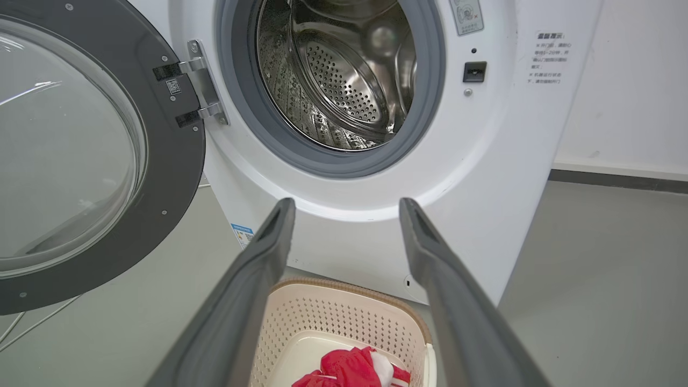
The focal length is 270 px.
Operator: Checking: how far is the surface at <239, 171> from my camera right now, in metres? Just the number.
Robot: 0.536
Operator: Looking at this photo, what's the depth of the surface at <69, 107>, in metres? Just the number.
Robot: 0.318
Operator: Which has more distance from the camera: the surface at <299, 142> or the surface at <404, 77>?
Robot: surface at <404, 77>
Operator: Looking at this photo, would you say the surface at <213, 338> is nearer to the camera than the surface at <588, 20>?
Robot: Yes.
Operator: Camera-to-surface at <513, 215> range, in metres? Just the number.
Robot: 0.361
